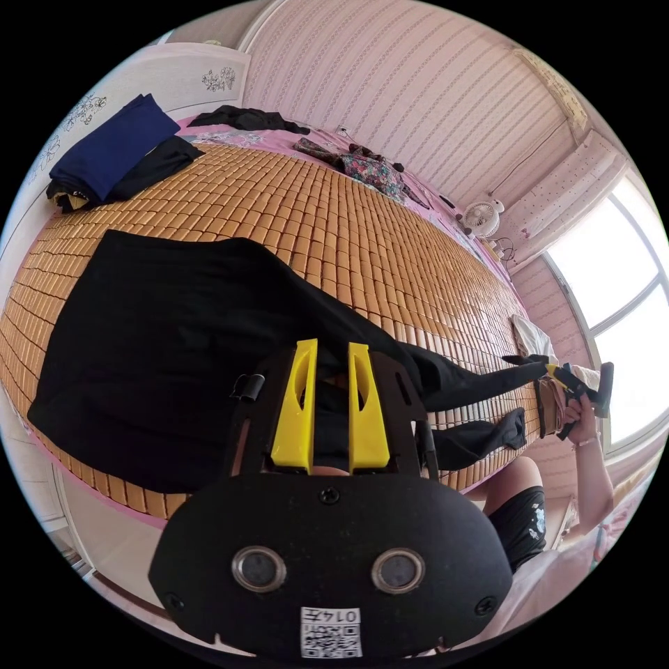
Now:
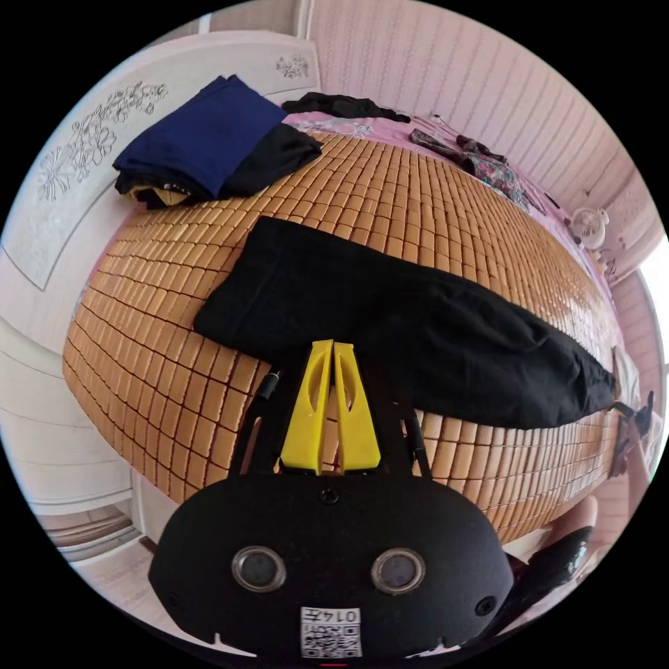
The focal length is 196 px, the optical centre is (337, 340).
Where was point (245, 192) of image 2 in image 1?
[124, 197]
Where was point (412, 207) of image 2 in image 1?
[250, 196]
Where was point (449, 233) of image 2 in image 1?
[279, 212]
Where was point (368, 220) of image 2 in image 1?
[204, 209]
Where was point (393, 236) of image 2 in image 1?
[219, 218]
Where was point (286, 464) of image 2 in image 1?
on the gripper
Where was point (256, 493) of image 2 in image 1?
on the gripper
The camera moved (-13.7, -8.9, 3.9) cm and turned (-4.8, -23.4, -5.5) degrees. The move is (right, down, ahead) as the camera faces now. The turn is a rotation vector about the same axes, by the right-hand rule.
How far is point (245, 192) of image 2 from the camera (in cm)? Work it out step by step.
In image 1: (124, 197)
Lens distortion: too large to triangulate
Estimated depth ≈ 24.0 cm
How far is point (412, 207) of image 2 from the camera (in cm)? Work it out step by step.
In image 1: (250, 196)
Lens distortion: too large to triangulate
Estimated depth ≈ 26.8 cm
